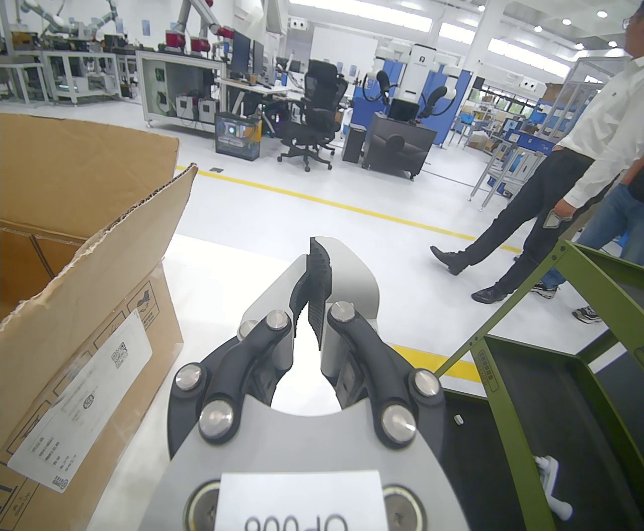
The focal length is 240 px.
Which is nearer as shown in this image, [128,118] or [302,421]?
[302,421]

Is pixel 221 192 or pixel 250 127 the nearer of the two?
pixel 221 192

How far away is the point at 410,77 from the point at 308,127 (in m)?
1.49

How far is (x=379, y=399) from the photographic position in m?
0.07

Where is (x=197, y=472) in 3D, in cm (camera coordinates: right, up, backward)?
(-2.5, -4.7, -5.2)

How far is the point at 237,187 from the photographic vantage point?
2171 mm

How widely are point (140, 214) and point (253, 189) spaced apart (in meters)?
2.21

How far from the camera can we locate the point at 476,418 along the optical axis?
2.654 ft

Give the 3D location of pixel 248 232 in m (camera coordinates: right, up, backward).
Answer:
(-0.433, 0.191, -1.671)

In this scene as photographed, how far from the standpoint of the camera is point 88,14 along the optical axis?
133.17 inches

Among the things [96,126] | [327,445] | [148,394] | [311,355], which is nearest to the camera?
[327,445]

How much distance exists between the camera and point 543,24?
410.8cm

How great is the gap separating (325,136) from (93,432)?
3105 mm

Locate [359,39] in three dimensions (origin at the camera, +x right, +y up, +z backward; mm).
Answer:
(1014, 4514, -4638)

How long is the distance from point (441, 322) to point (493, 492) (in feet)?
2.59

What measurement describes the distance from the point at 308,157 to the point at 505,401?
317.1 centimetres

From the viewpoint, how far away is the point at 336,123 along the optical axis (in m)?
2.77

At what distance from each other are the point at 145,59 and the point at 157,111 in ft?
1.87

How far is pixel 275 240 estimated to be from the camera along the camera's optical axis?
5.425 ft

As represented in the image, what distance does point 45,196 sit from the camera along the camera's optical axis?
0.770ft

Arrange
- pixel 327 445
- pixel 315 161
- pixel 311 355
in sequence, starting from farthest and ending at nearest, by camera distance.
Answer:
pixel 315 161 → pixel 311 355 → pixel 327 445

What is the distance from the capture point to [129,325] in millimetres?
214

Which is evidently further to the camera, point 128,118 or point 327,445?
point 128,118
